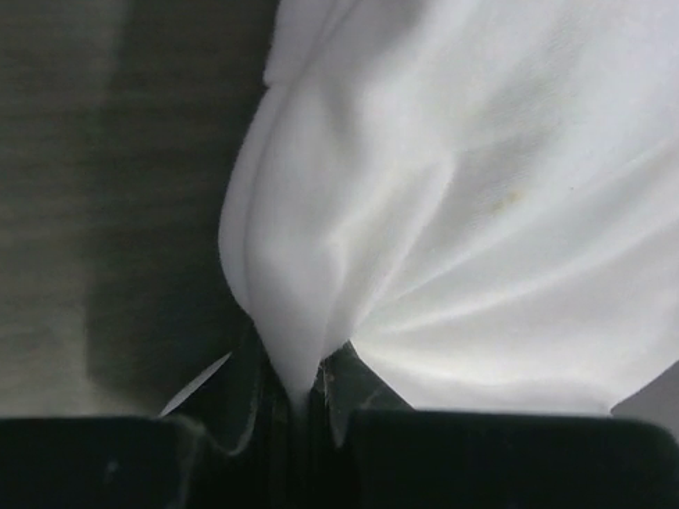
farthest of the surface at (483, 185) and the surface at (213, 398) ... surface at (483, 185)
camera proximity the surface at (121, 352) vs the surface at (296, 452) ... surface at (296, 452)
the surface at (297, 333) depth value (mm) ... 117
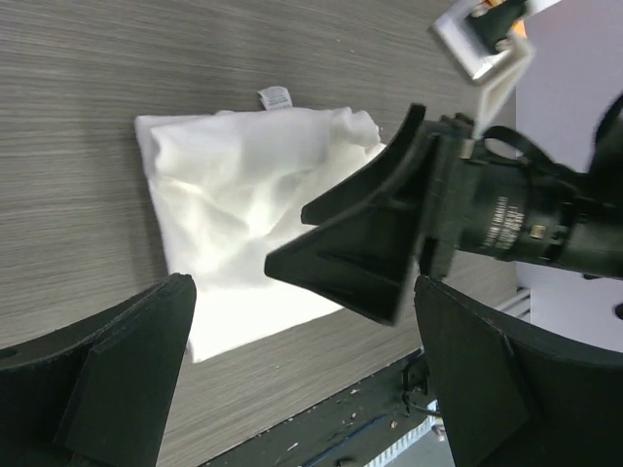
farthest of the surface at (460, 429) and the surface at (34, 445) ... surface at (460, 429)
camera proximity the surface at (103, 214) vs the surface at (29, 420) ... surface at (29, 420)
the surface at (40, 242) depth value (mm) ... 243
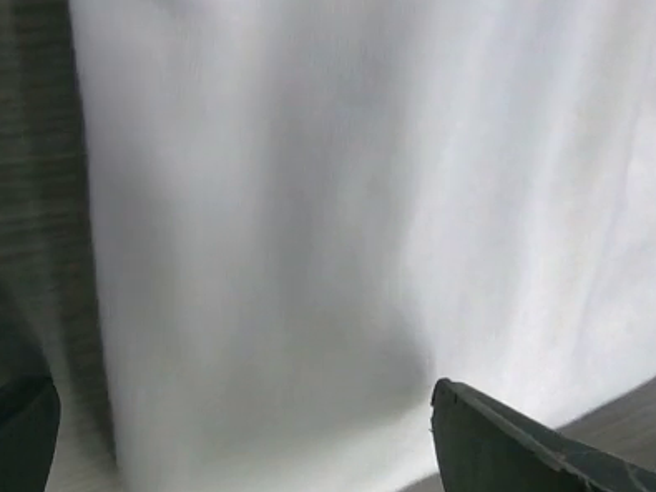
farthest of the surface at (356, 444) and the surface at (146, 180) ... surface at (356, 444)
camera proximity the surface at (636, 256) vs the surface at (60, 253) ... surface at (60, 253)
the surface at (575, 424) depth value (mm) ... 314
